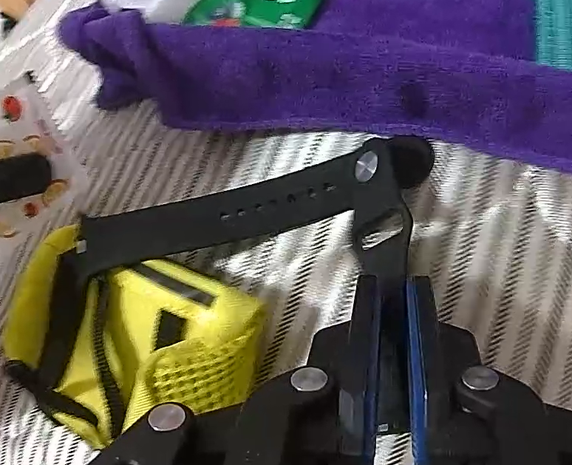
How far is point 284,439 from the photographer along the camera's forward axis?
2.71 inches

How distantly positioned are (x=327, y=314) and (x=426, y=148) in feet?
0.209

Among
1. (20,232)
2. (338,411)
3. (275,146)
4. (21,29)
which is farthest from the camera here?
(21,29)

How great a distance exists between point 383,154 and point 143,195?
0.108 meters

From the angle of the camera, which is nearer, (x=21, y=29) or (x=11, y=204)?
(x=11, y=204)

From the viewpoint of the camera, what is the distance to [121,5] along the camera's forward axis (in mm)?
196

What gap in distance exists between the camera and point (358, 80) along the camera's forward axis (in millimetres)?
137

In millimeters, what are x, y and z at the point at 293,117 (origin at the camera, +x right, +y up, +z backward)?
(2, 42, -164)

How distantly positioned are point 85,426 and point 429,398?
0.119 meters

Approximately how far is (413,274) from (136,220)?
0.319 feet

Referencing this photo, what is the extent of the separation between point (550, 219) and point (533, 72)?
0.152 feet

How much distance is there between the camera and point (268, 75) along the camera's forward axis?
152 mm

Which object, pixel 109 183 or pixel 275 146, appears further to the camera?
pixel 109 183

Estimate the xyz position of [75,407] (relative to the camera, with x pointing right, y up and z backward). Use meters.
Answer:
(-0.076, -0.062, -0.140)

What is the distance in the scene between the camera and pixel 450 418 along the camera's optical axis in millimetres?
73

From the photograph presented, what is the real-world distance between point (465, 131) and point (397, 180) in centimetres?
2.7

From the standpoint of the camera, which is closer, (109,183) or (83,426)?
(83,426)

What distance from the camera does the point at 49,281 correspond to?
0.530 ft

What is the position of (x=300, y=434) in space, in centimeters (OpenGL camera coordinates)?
(0.1, -3.5, -7.5)

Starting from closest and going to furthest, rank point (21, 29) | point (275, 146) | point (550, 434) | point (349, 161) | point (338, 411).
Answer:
point (550, 434) < point (338, 411) < point (349, 161) < point (275, 146) < point (21, 29)

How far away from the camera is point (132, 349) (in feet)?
0.477

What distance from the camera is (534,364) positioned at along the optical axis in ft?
0.360

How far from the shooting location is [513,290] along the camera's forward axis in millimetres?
120
